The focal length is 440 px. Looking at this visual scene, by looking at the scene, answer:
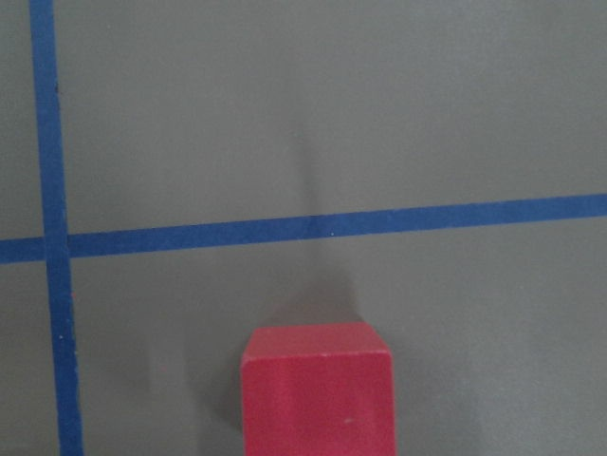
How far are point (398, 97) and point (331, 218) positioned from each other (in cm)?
6.3

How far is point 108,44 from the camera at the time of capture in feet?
0.632

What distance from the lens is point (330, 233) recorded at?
0.196 metres

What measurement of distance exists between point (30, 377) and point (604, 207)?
10.50 inches

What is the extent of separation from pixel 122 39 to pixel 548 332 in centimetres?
23.1

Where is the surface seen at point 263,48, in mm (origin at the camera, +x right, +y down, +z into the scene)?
(-18, -80, 195)

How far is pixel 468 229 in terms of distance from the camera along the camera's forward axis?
7.83 inches

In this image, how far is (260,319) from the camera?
19.5cm

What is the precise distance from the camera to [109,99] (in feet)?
0.631

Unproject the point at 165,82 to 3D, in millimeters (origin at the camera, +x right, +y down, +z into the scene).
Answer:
(-61, -65, 194)

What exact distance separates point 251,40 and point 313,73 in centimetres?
3.1

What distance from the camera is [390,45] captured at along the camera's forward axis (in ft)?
0.649

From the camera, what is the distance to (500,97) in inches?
7.86

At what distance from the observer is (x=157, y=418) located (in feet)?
0.631

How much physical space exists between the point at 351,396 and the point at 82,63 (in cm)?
17.7

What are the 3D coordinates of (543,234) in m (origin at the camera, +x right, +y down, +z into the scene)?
(0.109, 0.002, 0.200)

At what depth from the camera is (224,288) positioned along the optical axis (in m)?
0.194

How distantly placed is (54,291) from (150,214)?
0.174 ft
